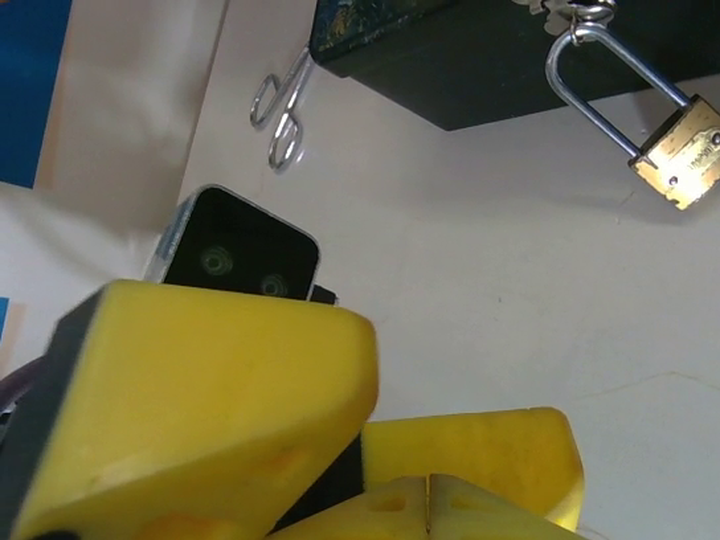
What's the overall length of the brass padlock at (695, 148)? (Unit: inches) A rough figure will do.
~3 in

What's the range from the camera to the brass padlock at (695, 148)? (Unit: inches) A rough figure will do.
~7 in

